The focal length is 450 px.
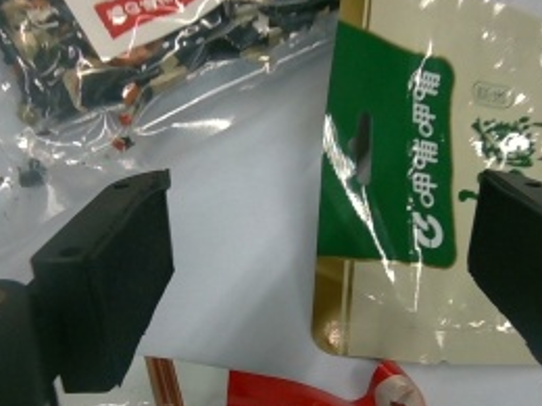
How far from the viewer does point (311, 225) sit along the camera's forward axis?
149mm

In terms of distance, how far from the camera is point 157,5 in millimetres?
152

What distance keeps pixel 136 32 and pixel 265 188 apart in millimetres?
65

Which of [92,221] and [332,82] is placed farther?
[332,82]

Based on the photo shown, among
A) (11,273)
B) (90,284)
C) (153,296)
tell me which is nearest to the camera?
(90,284)

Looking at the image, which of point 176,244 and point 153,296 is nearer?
point 153,296

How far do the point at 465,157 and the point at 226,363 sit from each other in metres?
0.104

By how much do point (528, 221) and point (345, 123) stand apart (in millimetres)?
68

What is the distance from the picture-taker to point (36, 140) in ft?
0.451

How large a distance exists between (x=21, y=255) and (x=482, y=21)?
0.563ft

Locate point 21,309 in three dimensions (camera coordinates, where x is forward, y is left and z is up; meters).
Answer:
(0.070, 0.038, -0.016)

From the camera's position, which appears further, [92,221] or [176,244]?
[176,244]

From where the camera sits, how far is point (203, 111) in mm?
150

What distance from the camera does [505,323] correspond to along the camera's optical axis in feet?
0.458

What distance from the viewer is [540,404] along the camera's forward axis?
0.137 metres

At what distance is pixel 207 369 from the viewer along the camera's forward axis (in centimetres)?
12.4

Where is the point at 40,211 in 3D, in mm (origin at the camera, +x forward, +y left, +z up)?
(136, 67, -3)

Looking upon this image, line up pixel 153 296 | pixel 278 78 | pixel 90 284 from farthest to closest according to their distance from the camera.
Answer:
pixel 278 78 → pixel 153 296 → pixel 90 284

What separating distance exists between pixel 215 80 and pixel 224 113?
0.011 m

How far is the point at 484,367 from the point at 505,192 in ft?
0.251

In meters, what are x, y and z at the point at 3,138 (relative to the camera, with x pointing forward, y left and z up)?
(0.137, 0.078, 0.019)

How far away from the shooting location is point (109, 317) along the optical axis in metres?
0.078

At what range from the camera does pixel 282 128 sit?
16.0cm
